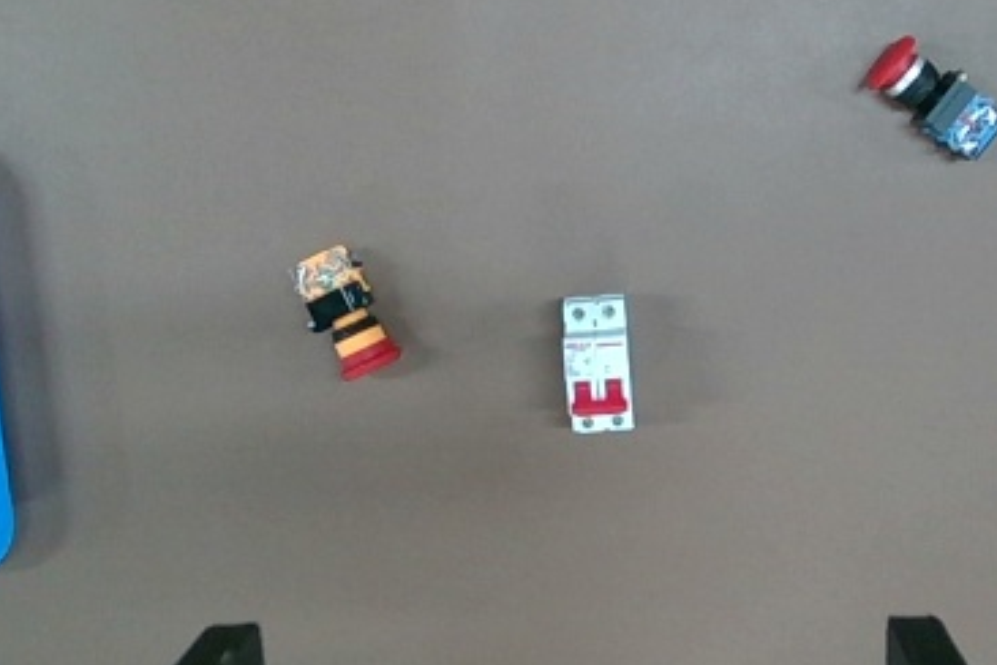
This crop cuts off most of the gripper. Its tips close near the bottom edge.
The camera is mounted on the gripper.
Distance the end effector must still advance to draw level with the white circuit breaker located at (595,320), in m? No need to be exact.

Approx. 0.44 m.

